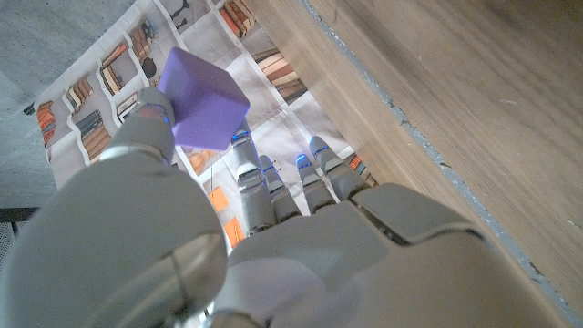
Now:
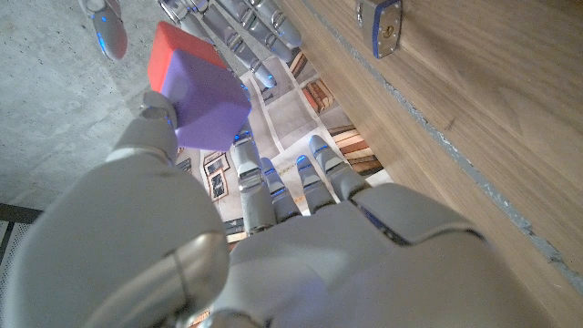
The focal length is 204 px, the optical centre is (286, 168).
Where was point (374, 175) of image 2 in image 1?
[300, 97]
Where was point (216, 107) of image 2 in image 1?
moved
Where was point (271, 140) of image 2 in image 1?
hidden
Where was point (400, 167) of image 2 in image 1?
[317, 82]
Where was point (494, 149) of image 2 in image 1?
[363, 32]
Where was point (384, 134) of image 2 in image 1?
[299, 48]
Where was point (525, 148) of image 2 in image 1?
[378, 22]
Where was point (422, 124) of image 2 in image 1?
[319, 24]
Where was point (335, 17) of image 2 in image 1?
out of view
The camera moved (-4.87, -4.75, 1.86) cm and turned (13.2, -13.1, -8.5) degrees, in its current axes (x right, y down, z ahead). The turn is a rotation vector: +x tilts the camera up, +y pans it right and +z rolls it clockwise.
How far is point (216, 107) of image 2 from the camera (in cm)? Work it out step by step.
Match in image 1: it moved, so can't triangulate
Depth ≈ 11.9 cm
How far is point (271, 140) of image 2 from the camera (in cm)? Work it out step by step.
Match in image 1: hidden, so can't triangulate
Depth ≈ 69.5 cm
